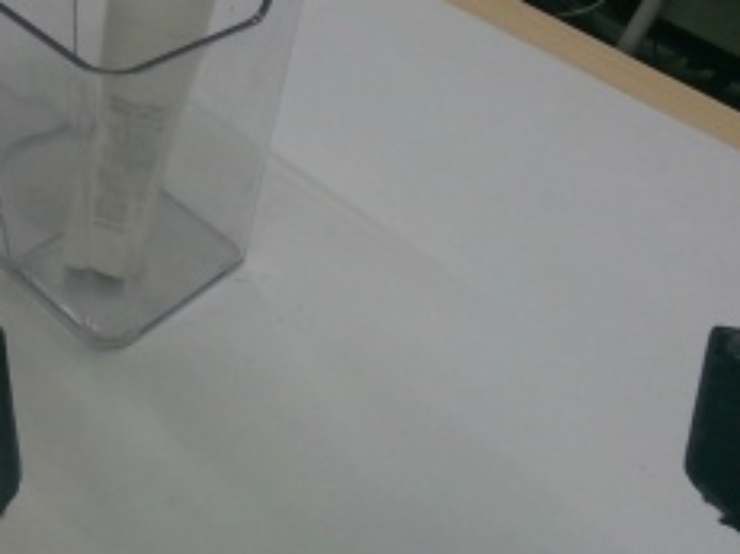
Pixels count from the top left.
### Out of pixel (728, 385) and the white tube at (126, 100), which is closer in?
pixel (728, 385)

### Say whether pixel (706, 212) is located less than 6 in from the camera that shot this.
no

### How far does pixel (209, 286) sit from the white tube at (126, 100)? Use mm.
87 mm

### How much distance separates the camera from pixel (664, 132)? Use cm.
34.3 cm

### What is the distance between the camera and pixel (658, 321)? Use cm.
25.2 cm

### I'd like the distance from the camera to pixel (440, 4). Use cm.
38.0 cm

